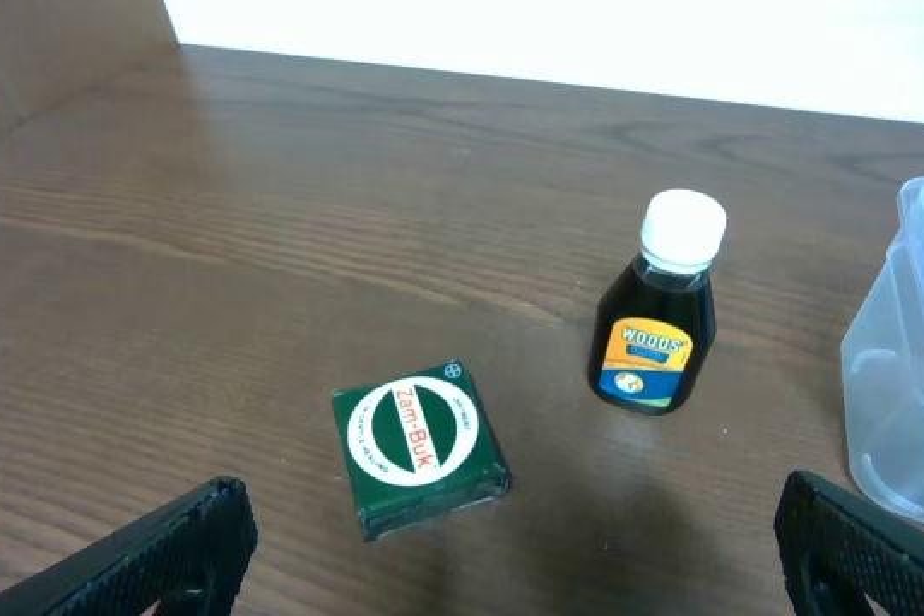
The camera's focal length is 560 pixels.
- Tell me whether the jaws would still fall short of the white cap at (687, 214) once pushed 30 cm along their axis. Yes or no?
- no
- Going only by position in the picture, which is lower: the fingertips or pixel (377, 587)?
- In the picture, pixel (377, 587) appears lower than the fingertips.
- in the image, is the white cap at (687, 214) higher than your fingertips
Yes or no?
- Yes.
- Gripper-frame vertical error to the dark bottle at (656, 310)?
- It's 3.2 cm down in the gripper's frame.
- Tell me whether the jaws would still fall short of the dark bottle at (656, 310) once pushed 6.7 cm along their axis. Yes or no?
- yes
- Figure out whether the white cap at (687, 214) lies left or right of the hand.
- For the white cap at (687, 214), it's right.
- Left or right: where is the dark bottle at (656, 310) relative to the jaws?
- Pretty sure it's right.
